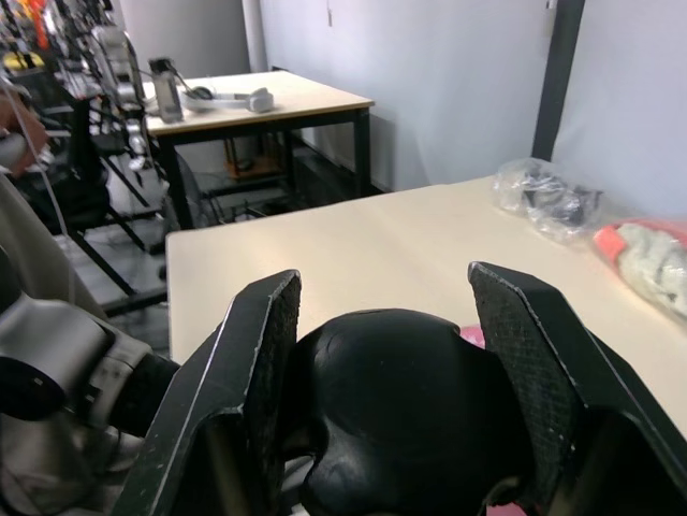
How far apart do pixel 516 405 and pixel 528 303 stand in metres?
0.019

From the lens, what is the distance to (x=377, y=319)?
0.084 metres

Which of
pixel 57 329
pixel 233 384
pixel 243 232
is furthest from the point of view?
pixel 243 232

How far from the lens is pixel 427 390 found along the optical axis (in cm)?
7.1

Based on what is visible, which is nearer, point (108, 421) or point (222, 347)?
point (222, 347)

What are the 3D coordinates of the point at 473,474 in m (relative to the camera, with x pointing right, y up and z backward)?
(0.020, -0.033, -0.063)

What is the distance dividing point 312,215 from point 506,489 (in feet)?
2.442

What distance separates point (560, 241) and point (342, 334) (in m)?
0.676

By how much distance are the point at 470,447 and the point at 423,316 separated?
2.9 cm

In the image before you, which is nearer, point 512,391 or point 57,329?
point 512,391

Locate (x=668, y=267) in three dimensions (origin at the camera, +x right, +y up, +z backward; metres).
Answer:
(0.396, -0.016, -0.502)

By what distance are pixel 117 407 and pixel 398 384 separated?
281mm

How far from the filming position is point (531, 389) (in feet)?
0.224

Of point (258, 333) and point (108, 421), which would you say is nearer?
point (258, 333)

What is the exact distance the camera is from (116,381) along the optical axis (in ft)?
0.934

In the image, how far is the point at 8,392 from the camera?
260mm

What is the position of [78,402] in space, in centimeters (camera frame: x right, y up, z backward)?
(-17.9, -10.0, -27.8)

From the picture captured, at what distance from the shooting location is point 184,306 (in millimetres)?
566

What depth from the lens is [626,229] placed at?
0.583 metres

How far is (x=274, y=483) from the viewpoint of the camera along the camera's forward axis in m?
0.067

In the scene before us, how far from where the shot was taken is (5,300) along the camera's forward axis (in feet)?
0.936

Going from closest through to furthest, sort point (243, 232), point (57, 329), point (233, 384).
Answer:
1. point (233, 384)
2. point (57, 329)
3. point (243, 232)

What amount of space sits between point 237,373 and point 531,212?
0.742m
